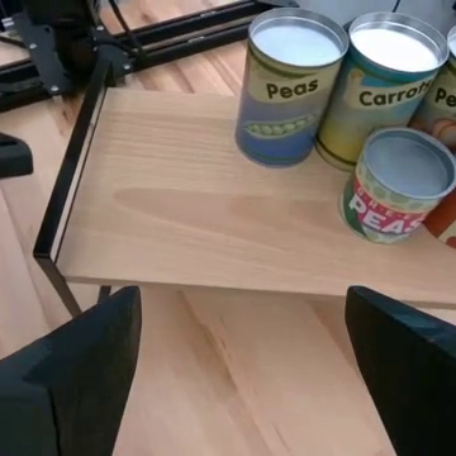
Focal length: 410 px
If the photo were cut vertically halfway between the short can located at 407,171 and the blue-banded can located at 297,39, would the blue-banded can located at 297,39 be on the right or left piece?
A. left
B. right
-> A
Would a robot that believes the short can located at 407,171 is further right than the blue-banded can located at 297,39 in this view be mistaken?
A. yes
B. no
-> B
